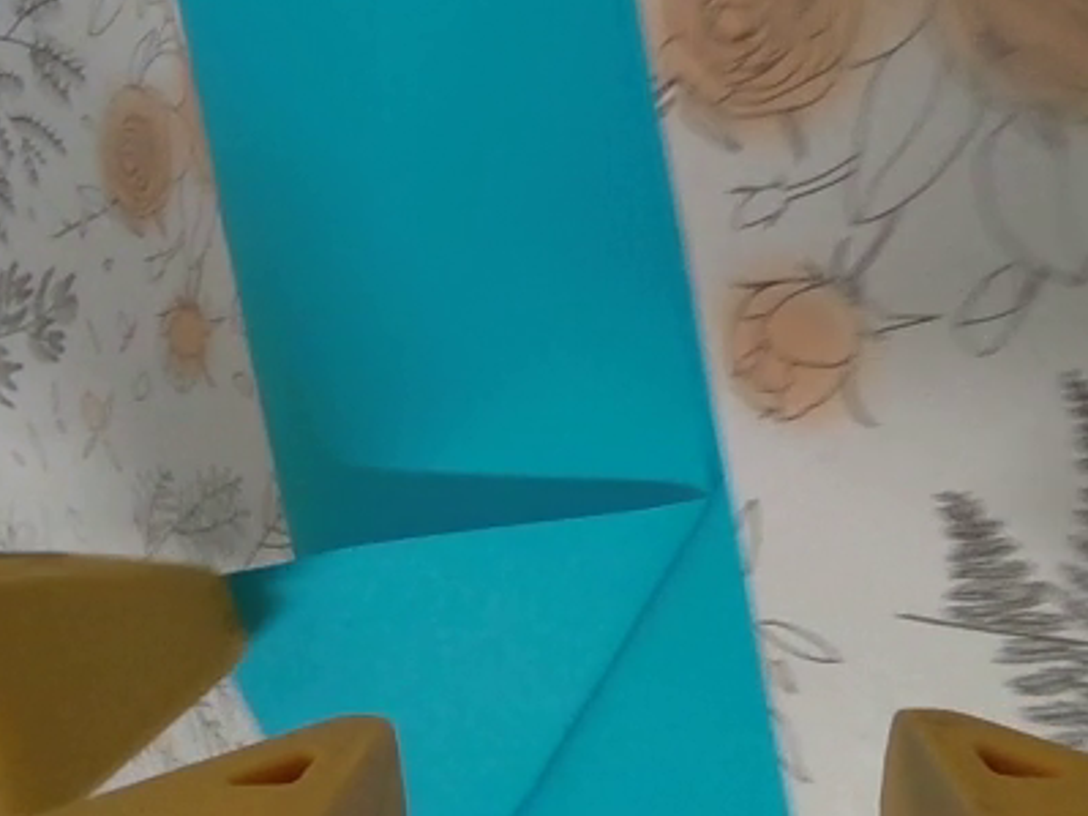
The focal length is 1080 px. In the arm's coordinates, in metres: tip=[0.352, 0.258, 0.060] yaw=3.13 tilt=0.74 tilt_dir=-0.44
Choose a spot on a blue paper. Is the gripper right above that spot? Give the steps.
Blue paper: pixel (516, 585)
Spot straight below the gripper: (884, 614)
Offset right in the image ≈ -0.060 m
Offset up in the image ≈ -0.010 m, after correcting for the viewing angle (in raw pixels, the point is above the landing spot)
Image right, in the arm's axes = (cos(yaw), sin(yaw)) = (cos(3.13), sin(3.13)) = (-1.000, 0.012)
Image up, in the arm's axes = (-sin(yaw), cos(yaw)) = (-0.012, -1.000)
Move = offset right × image right + offset up × image up = -0.060 × (-1.000, 0.012) + (-0.010) × (-0.012, -1.000) = (0.060, 0.009) m
Target = tip + move = (0.352, 0.258) + (0.060, 0.009) = (0.412, 0.267) m
Distance to move = √(0.060² + 0.009²) = 0.061 m
Lined up (within 0.02 m)? 0.061 ≥ 0.02, so no
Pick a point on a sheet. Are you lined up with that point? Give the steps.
Sheet: pixel (1081, 58)
Spot straight below the gripper: (884, 614)
Offset right in the image ≈ 0.019 m
Offset up in the image ≈ 0.062 m
Image right, in the arm's axes = (cos(yaw), sin(yaw)) = (cos(3.13), sin(3.13)) = (-1.000, 0.012)
Image up, in the arm's axes = (-sin(yaw), cos(yaw)) = (-0.012, -1.000)
Move = offset right × image right + offset up × image up = 0.019 × (-1.000, 0.012) + 0.062 × (-0.012, -1.000) = (-0.020, -0.062) m
Target = tip + move = (0.352, 0.258) + (-0.020, -0.062) = (0.332, 0.196) m
Distance to move = √((-0.020)² + (-0.062)²) = 0.065 m
Lined up (within 0.02 m)? 0.065 ≥ 0.02, so no
